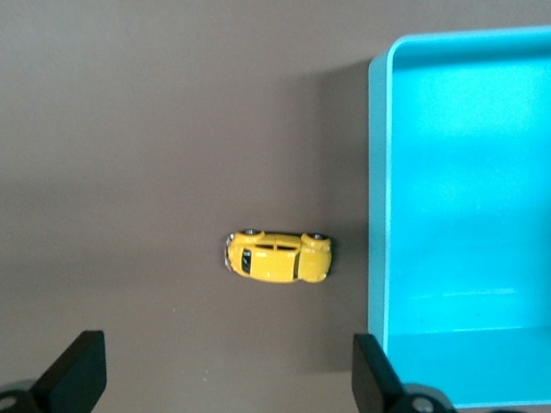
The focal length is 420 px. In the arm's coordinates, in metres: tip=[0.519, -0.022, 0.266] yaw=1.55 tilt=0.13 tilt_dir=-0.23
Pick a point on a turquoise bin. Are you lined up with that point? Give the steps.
Turquoise bin: pixel (488, 286)
Where the gripper would land: (254, 184)
Error right in the image ≈ 0.250 m
Error up in the image ≈ -0.115 m
Image right, in the arm's axes = (cos(yaw), sin(yaw)) = (cos(1.55), sin(1.55)) = (0.021, 1.000)
Image up, in the arm's axes = (-sin(yaw), cos(yaw)) = (-1.000, 0.021)
Move = error right × image right + error up × image up = 0.250 × (0.021, 1.000) + (-0.115) × (-1.000, 0.021) = (0.120, 0.248) m
Target = tip + move = (0.519, -0.022) + (0.120, 0.248) = (0.639, 0.226) m
Distance to move = √(0.120² + 0.248²) = 0.276 m
Lined up (within 0.02 m)? 0.276 ≥ 0.02, so no
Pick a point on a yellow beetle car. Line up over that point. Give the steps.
Yellow beetle car: pixel (260, 255)
Where the gripper would land: (254, 184)
Error right in the image ≈ 0.005 m
Error up in the image ≈ -0.064 m
Image right, in the arm's axes = (cos(yaw), sin(yaw)) = (cos(1.55), sin(1.55)) = (0.021, 1.000)
Image up, in the arm's axes = (-sin(yaw), cos(yaw)) = (-1.000, 0.021)
Move = error right × image right + error up × image up = 0.005 × (0.021, 1.000) + (-0.064) × (-1.000, 0.021) = (0.064, 0.004) m
Target = tip + move = (0.519, -0.022) + (0.064, 0.004) = (0.583, -0.018) m
Distance to move = √(0.064² + 0.004²) = 0.064 m
Lined up already (within 0.02 m)? 0.064 ≥ 0.02, so no
